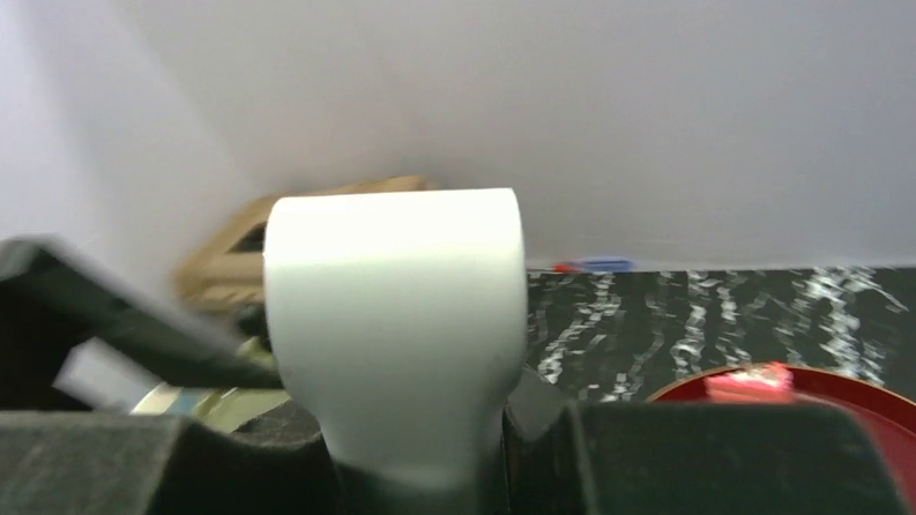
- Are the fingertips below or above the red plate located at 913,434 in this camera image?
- above
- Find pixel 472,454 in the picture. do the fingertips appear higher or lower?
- higher
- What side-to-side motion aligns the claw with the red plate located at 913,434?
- right: 36 mm
